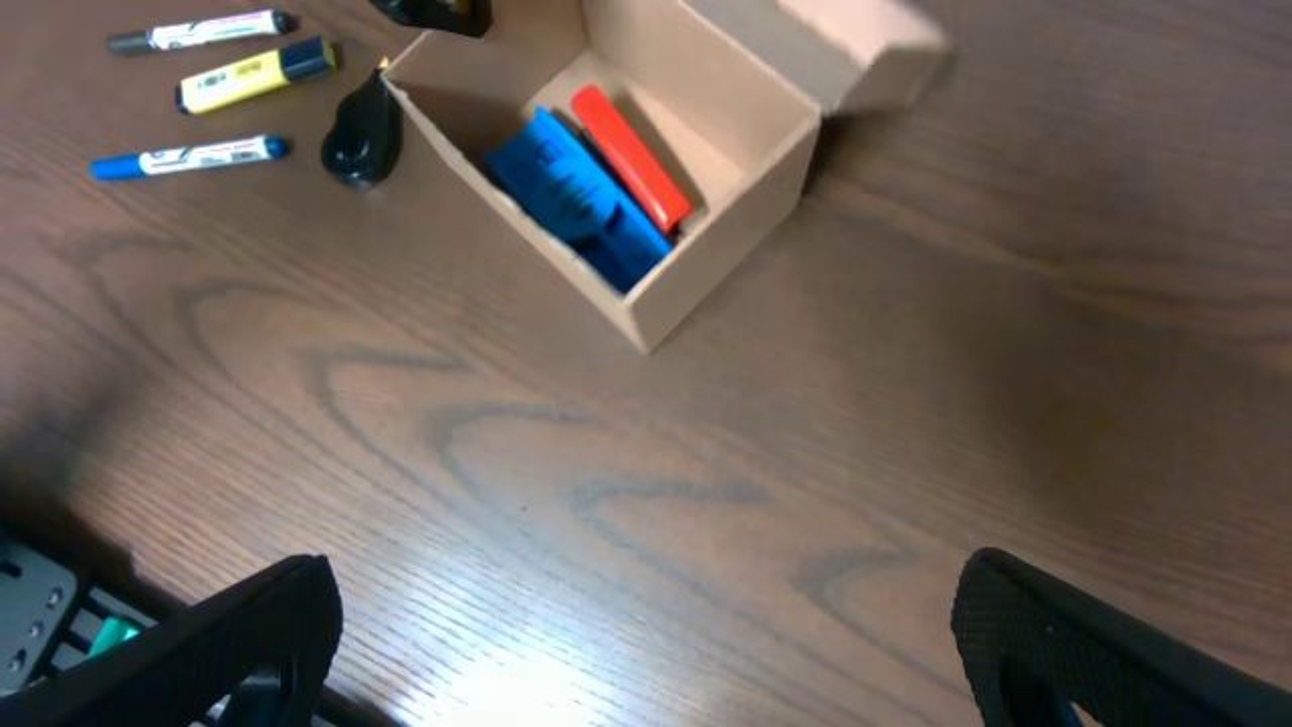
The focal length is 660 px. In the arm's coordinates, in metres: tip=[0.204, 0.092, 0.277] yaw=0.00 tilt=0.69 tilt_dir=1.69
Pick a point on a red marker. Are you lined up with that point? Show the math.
Red marker: pixel (653, 188)
Where the gripper would land if it went straight down: (691, 549)
Error right in the picture ≈ -0.020 m
Error up in the picture ≈ 0.207 m
Picture right, in the arm's axes = (cos(yaw), sin(yaw)) = (cos(0.00), sin(0.00)) = (1.000, 0.000)
Picture up, in the arm's axes = (-sin(yaw), cos(yaw)) = (0.000, 1.000)
Move = error right · picture right + error up · picture up = -0.020 · (1.000, 0.000) + 0.207 · (0.000, 1.000) = (-0.020, 0.207) m
New position = tip + move = (0.204, 0.092) + (-0.020, 0.207) = (0.184, 0.299) m
Distance to move = √((-0.020)² + 0.207²) = 0.208 m
Lined up (within 0.02 m)? 0.208 ≥ 0.02, so no
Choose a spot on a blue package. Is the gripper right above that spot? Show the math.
Blue package: pixel (562, 188)
Where the gripper would land if it went straight down: (691, 549)
Error right in the picture ≈ -0.077 m
Error up in the picture ≈ 0.214 m
Picture right, in the arm's axes = (cos(yaw), sin(yaw)) = (cos(0.00), sin(0.00)) = (1.000, 0.000)
Picture up, in the arm's axes = (-sin(yaw), cos(yaw)) = (0.000, 1.000)
Move = error right · picture right + error up · picture up = -0.077 · (1.000, 0.000) + 0.214 · (0.000, 1.000) = (-0.077, 0.214) m
New position = tip + move = (0.204, 0.092) + (-0.077, 0.214) = (0.127, 0.306) m
Distance to move = √((-0.077)² + 0.214²) = 0.227 m
Lined up (within 0.02 m)? 0.227 ≥ 0.02, so no
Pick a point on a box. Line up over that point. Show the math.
Box: pixel (719, 114)
Where the gripper would land if it went straight down: (691, 549)
Error right in the picture ≈ 0.020 m
Error up in the picture ≈ 0.253 m
Picture right, in the arm's axes = (cos(yaw), sin(yaw)) = (cos(0.00), sin(0.00)) = (1.000, 0.000)
Picture up, in the arm's axes = (-sin(yaw), cos(yaw)) = (0.000, 1.000)
Move = error right · picture right + error up · picture up = 0.020 · (1.000, 0.000) + 0.253 · (0.000, 1.000) = (0.020, 0.253) m
New position = tip + move = (0.204, 0.092) + (0.020, 0.253) = (0.224, 0.345) m
Distance to move = √(0.020² + 0.253²) = 0.254 m
Lined up before moving (within 0.02 m)? 0.254 ≥ 0.02, so no
